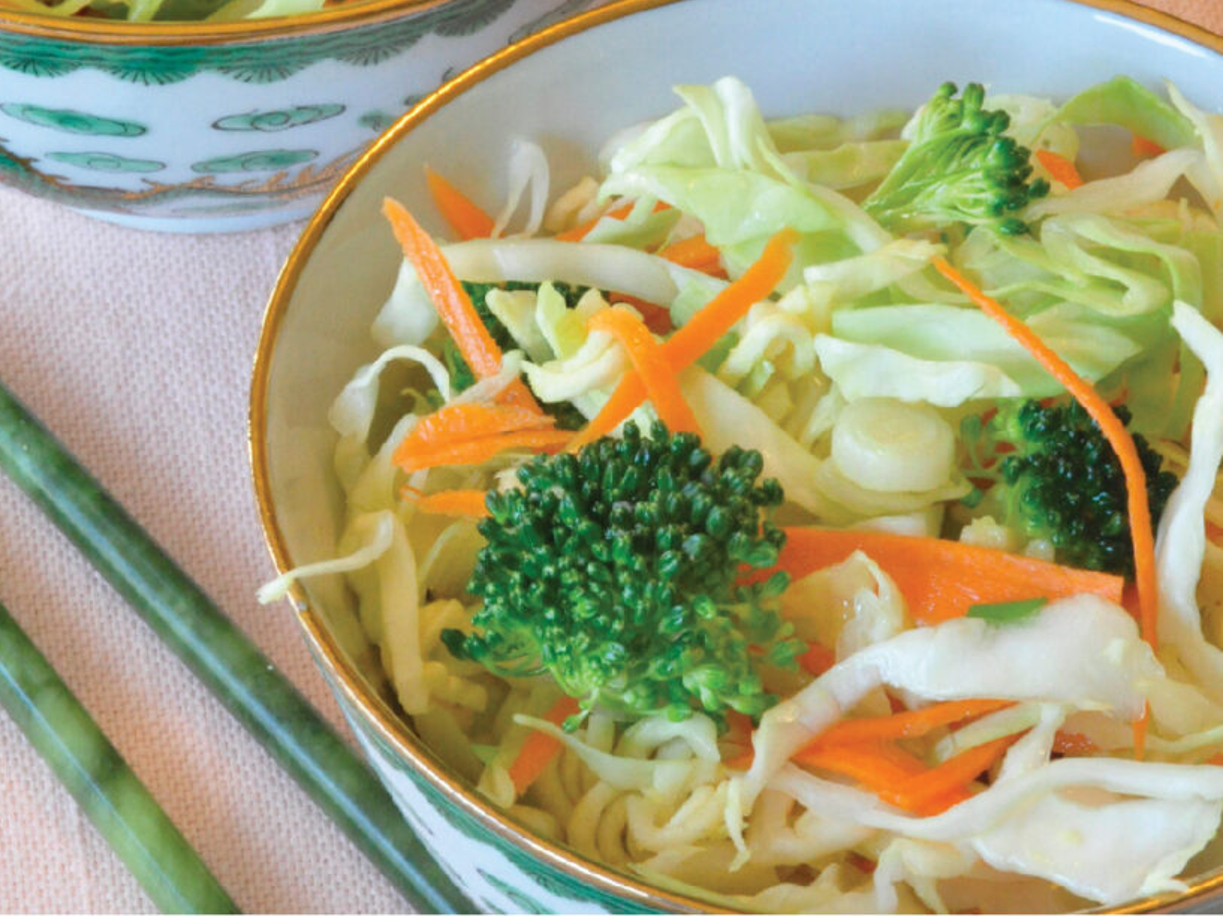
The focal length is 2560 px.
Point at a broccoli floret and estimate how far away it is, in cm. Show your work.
Position in the image: (635, 578)
Edge pixels: (475, 566), (782, 590)
Apparent size = sqrt((782 - 475)^2 + (590 - 566)^2) = 308 px
Actual size ≈ 3.4 cm
Distance from the camera = focal length * actual size / apparent size = 2560 * 3.4 / 308 = 28.3 cm
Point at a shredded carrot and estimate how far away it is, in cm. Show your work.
Position in the image: (1118, 446)
Edge pixels: (940, 258), (1142, 753)
Apparent size = sqrt((1142 - 940)^2 + (753 - 258)^2) = 535 px
Actual size ≈ 6.2 cm
Distance from the camera = focal length * actual size / apparent size = 2560 * 6.2 / 535 = 29.7 cm
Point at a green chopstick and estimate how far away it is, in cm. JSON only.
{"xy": [2, 651], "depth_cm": 34.6}
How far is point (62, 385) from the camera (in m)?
0.377
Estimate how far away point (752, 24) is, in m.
0.336
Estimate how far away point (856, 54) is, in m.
0.341
